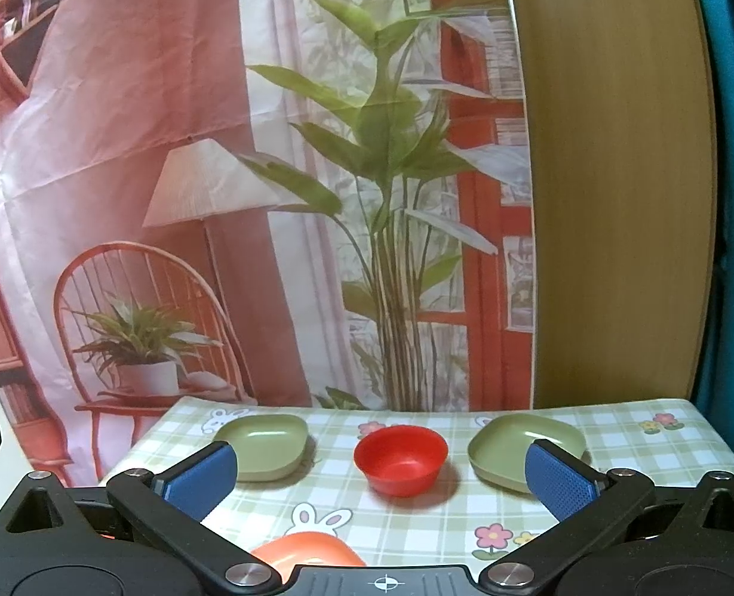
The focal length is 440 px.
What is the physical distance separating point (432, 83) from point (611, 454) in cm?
56.7

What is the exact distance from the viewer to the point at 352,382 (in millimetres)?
763

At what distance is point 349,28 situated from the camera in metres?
0.550

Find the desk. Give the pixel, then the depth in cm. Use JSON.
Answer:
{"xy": [669, 459], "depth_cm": 47.4}

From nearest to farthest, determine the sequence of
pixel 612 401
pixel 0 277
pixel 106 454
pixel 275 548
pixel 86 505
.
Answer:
pixel 86 505 < pixel 275 548 < pixel 612 401 < pixel 0 277 < pixel 106 454

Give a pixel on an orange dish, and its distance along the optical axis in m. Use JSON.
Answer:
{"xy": [306, 551], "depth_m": 0.397}

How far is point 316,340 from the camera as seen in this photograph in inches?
29.15

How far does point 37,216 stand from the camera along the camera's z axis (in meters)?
0.680

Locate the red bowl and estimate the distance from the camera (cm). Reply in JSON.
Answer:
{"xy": [401, 459], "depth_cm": 56.4}

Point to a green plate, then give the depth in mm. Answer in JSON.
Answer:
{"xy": [265, 446], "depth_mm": 630}

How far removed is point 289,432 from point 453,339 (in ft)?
0.958

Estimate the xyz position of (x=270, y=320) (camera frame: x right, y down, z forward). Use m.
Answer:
(-0.162, 0.037, 0.735)

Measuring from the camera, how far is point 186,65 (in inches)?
22.89

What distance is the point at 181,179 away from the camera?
64.4 centimetres

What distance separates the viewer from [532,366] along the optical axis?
67.4cm

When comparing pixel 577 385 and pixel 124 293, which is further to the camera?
pixel 124 293

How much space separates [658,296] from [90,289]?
3.258 feet

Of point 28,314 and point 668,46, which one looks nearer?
point 668,46

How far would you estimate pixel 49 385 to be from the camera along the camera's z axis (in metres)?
0.814

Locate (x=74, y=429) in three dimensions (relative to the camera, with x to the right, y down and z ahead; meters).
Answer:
(-0.699, 0.293, 0.862)

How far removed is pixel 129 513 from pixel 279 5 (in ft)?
2.214
